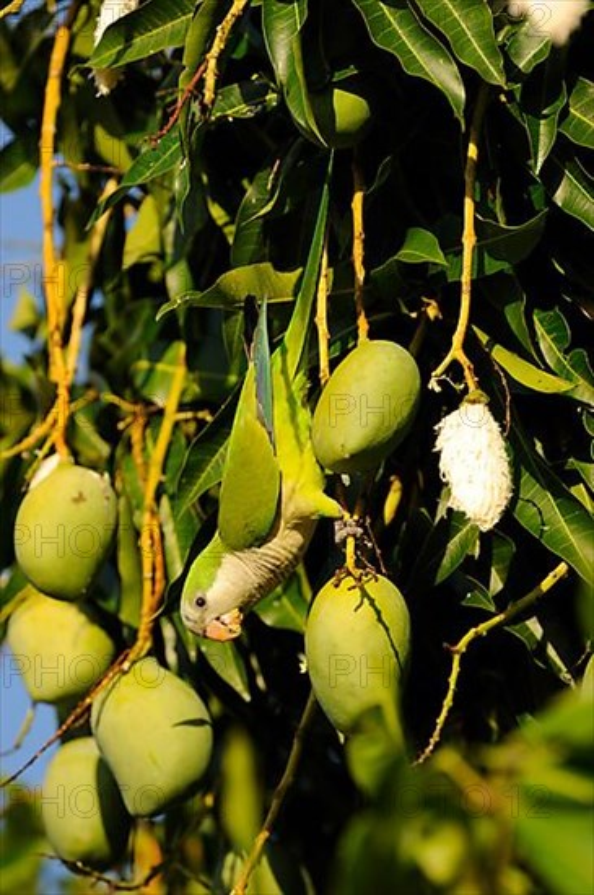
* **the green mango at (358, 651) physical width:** 6 cm
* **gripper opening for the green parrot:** 7 cm
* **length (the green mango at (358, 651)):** 9 cm
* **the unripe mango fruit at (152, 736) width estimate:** 7 cm
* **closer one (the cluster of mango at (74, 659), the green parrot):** the green parrot
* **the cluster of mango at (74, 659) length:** 26 cm
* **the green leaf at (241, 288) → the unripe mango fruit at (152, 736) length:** 30 cm
